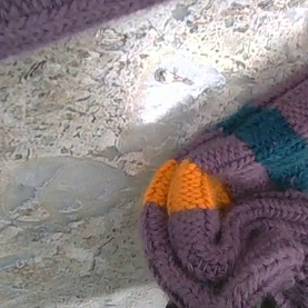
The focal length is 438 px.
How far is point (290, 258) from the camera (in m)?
0.085
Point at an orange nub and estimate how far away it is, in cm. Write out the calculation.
Location: (184, 186)
Opposite edges: (156, 175), (222, 208)
Size in the image = √((222 − 156)² + (208 − 175)²) = 74 px
True size ≈ 1.5 cm
Depth = focal length × true size ÷ size in the image = 438 × 1.5 ÷ 74 = 8.9 cm
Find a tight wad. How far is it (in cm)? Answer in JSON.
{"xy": [233, 257], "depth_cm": 8.0}
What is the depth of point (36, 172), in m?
0.077
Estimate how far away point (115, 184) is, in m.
0.085
